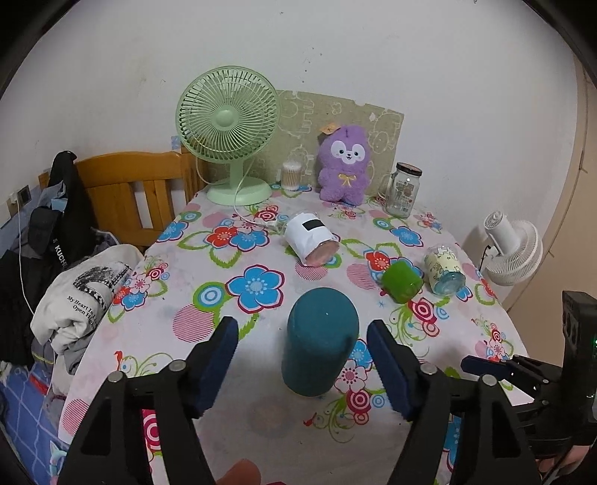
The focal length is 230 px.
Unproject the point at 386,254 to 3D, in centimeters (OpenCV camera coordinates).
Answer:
(16.9, -1.1, 42.9)

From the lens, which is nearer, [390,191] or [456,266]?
[456,266]

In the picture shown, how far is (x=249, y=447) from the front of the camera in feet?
0.514

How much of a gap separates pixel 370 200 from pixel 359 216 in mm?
127

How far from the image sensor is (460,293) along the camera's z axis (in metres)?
0.355

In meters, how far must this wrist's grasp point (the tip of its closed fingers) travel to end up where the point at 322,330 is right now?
0.031

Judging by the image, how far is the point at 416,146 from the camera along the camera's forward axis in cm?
58.6

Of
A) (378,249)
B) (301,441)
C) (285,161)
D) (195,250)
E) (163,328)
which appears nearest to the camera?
(301,441)

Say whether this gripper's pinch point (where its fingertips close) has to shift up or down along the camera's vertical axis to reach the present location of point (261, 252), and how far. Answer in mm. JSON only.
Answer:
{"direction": "up", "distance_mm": 48}

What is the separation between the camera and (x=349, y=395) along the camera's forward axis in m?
0.211

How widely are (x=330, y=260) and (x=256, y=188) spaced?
0.992ft

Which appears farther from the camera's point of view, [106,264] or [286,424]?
[106,264]

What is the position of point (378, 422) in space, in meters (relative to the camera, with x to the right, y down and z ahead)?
(0.082, 0.169, 0.185)

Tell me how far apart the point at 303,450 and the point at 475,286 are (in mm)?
442

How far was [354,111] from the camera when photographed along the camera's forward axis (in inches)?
21.03

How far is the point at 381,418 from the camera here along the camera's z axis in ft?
0.619

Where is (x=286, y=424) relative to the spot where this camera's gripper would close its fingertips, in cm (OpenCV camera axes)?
(-1.3, 12.5, 5.1)

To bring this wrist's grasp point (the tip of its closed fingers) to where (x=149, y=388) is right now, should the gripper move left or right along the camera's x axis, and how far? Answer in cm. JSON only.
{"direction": "left", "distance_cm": 5.2}

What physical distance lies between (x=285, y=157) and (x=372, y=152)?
0.852ft

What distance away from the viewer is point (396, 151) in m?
0.601

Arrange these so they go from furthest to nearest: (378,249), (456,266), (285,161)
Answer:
(285,161), (378,249), (456,266)

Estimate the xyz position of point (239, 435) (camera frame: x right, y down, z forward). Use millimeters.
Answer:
(-58, 167, 164)

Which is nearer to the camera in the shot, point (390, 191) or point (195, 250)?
point (195, 250)

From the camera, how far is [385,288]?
0.350 m

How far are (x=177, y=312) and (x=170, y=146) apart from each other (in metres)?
0.573

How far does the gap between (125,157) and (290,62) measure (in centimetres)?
58.1

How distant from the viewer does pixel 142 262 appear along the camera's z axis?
331 mm
